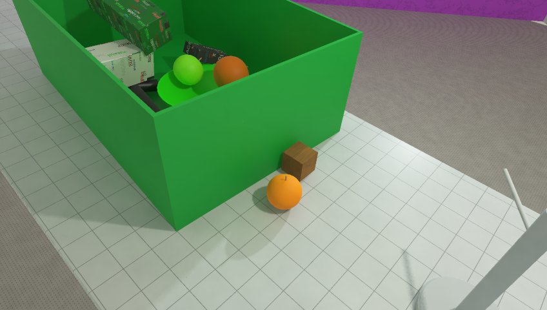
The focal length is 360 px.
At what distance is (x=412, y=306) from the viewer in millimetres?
489

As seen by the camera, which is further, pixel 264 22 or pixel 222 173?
pixel 264 22

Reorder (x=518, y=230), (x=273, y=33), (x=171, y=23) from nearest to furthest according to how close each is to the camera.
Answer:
(x=518, y=230)
(x=273, y=33)
(x=171, y=23)

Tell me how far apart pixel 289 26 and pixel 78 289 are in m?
1.33

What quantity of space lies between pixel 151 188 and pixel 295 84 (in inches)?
10.83

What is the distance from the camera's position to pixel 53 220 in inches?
21.85

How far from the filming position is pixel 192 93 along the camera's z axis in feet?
2.68

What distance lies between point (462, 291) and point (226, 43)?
29.68 inches

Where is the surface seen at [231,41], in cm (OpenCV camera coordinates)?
(-10.6, -28.9, 90.6)

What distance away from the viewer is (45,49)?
70.6cm

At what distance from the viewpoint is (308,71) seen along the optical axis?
1.860 feet

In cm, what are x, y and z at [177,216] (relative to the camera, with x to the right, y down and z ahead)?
(-14.4, 9.3, 53.6)

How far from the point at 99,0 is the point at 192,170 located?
0.47 metres

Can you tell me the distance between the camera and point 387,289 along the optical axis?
0.51 m

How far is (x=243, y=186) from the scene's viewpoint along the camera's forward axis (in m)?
0.62

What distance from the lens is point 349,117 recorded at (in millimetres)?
806

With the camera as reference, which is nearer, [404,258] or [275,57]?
[404,258]
